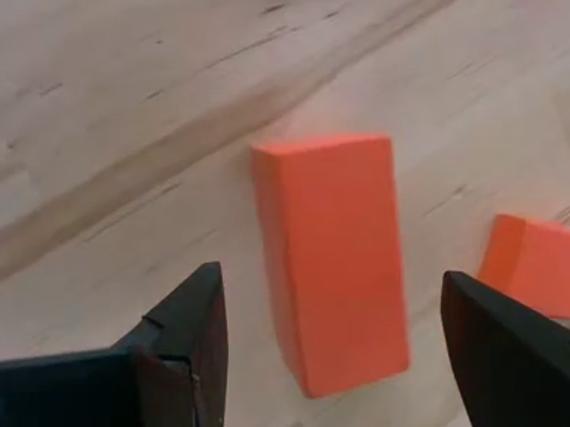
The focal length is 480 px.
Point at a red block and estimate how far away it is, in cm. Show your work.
Position in the image: (325, 190)
Edges: (320, 139), (347, 388)
Apparent span = sqrt((347 - 320)**2 + (388 - 139)**2) = 250 px
Actual span ~ 6.2 cm
Distance = focal length * actual span / apparent span = 480 * 6.2 / 250 = 11.9 cm
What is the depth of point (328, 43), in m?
0.132
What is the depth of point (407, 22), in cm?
13.9
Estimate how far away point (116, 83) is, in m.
0.116
